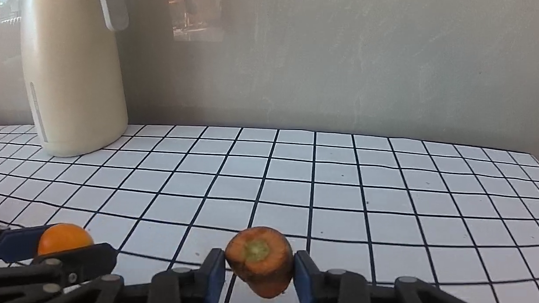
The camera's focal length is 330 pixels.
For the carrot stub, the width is 3.3 cm.
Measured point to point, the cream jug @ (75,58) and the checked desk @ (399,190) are 37.2 cm apart.
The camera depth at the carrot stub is 13.6 cm.
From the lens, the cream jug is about 31.4 cm away.
